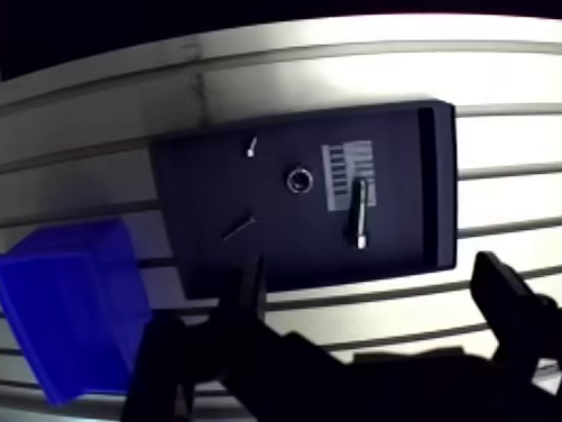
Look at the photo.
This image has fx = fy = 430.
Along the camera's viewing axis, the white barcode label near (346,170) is 308mm out.
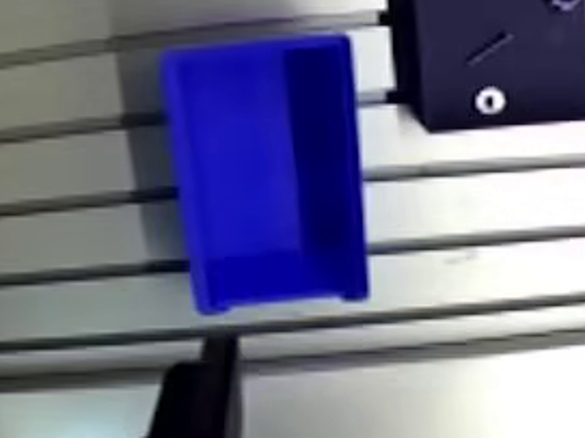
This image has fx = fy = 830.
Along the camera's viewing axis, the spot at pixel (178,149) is 451mm out.
